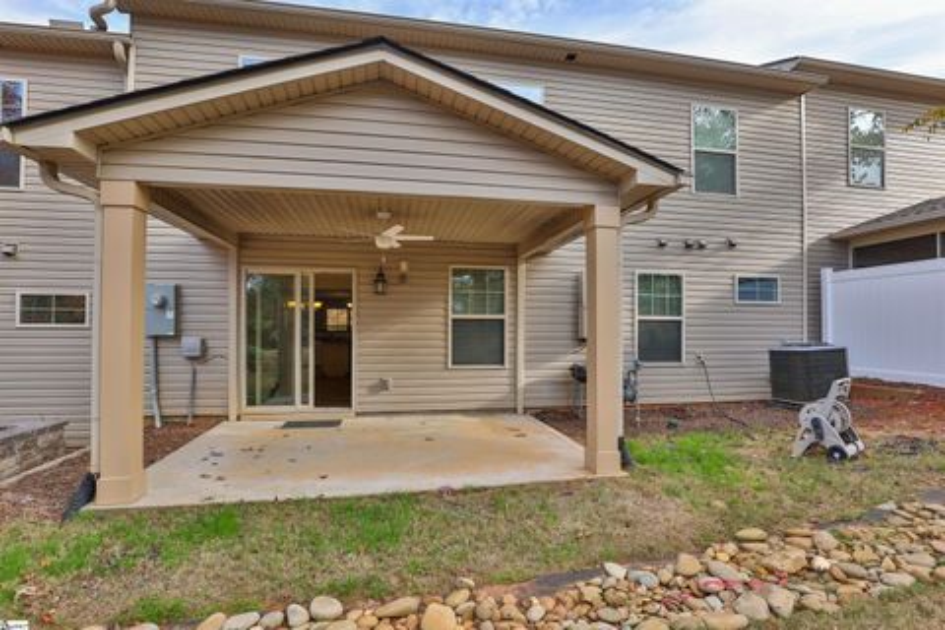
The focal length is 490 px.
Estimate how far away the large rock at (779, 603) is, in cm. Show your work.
Edges: (780, 586), (780, 617)
Physical size ≈ 17.1 cm
Size in pixels = 617 - 586 = 31 px
Distance from the camera = focal length × physical size / size in pixels = 490 × 17.1 / 31 = 270.3 cm
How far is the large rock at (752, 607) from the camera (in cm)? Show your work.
Edges: (733, 606), (768, 606)
Physical size ≈ 18.9 cm
Size in pixels = 768 - 733 = 35 px
Distance from the camera = focal length × physical size / size in pixels = 490 × 18.9 / 35 = 264.6 cm
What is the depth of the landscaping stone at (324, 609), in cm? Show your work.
Edges: (308, 608), (343, 608)
Physical size ≈ 18.3 cm
Size in pixels = 343 - 308 = 35 px
Distance from the camera = focal length × physical size / size in pixels = 490 × 18.3 / 35 = 256.2 cm
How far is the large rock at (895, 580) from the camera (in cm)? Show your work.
Edges: (880, 579), (915, 579)
Physical size ≈ 20.9 cm
Size in pixels = 915 - 880 = 35 px
Distance from the camera = focal length × physical size / size in pixels = 490 × 20.9 / 35 = 292.6 cm
